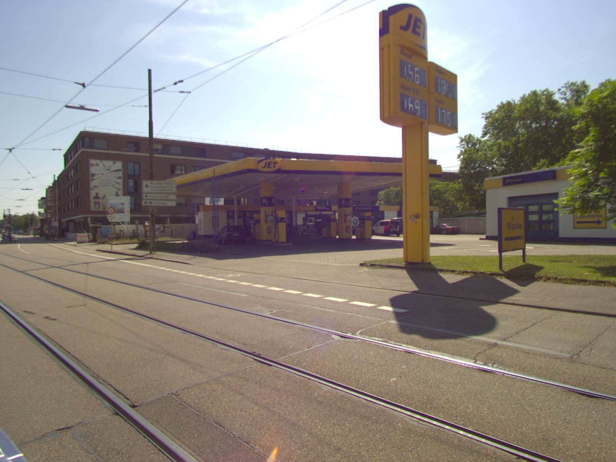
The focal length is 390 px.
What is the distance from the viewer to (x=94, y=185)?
2501 inches

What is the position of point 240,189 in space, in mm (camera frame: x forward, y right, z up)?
(32922, -5720, 3440)

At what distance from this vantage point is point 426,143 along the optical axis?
12.7m

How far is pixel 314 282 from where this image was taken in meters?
11.3

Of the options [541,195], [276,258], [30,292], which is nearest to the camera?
[30,292]

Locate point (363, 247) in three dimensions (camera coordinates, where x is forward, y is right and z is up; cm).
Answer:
(2512, 352, -103)

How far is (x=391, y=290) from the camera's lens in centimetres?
949

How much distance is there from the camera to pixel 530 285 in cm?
923

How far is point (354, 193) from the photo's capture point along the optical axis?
134 ft

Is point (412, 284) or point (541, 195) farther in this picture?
point (541, 195)

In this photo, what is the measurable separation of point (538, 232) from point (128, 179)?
61951mm

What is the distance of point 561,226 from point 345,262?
15.7m

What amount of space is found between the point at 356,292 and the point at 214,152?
70.3 metres

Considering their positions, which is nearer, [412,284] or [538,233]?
[412,284]

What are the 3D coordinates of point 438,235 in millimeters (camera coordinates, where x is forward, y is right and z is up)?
(51503, 16877, -561)

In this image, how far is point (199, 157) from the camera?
73345 millimetres

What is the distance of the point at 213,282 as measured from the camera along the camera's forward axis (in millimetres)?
11371

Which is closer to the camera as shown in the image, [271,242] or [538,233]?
[538,233]

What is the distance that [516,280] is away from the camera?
32.5 feet

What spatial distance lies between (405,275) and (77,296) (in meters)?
8.67

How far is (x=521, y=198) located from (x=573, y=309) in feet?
75.1

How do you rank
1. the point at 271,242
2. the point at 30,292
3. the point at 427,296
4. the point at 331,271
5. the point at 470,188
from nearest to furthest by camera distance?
the point at 427,296
the point at 30,292
the point at 331,271
the point at 271,242
the point at 470,188

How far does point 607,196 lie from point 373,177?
1915 cm
